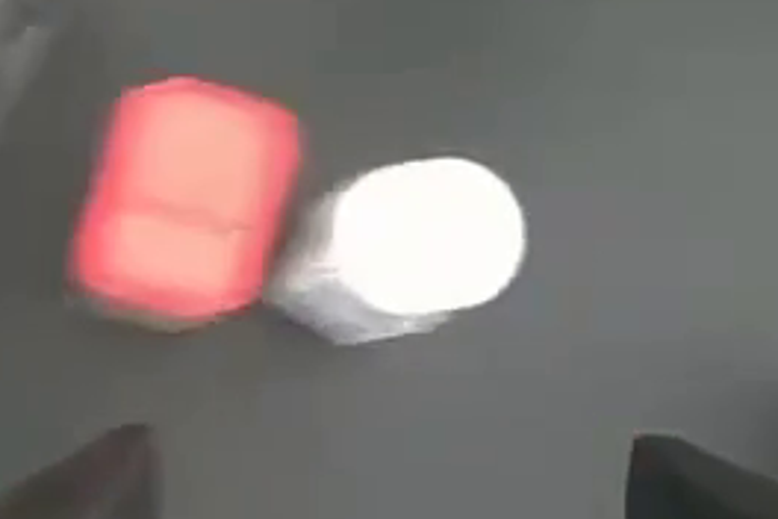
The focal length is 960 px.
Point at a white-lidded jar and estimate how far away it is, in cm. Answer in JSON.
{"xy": [405, 255], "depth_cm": 27.5}
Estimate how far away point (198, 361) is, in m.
0.36
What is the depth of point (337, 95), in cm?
38.6
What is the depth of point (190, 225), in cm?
28.6
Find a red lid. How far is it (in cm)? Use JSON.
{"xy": [195, 175], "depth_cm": 28.8}
